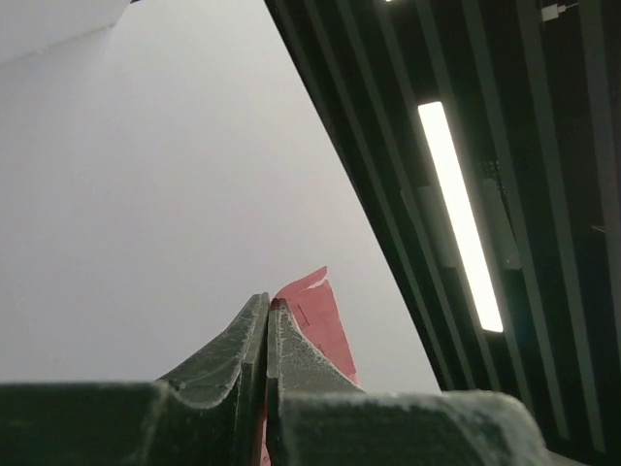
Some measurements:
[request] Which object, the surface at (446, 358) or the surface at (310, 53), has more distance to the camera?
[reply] surface at (446, 358)
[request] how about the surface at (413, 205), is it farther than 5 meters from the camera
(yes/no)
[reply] No
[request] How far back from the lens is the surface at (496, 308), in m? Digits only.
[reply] 1.85
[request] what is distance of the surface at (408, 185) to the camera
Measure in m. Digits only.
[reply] 1.86
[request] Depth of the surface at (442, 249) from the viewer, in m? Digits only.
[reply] 1.93
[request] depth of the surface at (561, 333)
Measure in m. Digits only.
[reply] 1.72
